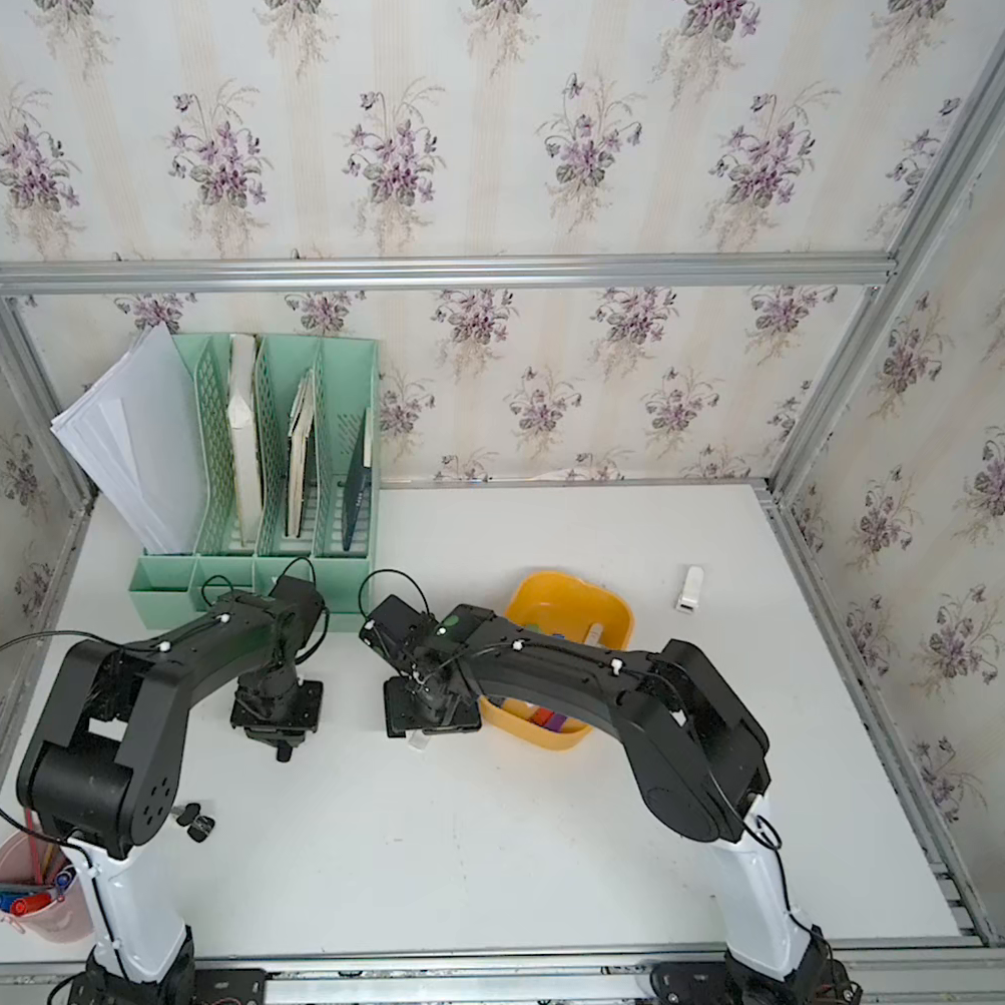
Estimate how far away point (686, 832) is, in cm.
55.8
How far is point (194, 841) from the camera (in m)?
0.860
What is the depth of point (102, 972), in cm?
63.7
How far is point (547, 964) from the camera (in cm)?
77.7
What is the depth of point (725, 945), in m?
0.663
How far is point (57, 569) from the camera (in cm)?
118.2
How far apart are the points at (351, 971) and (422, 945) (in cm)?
8.0
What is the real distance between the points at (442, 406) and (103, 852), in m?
0.829
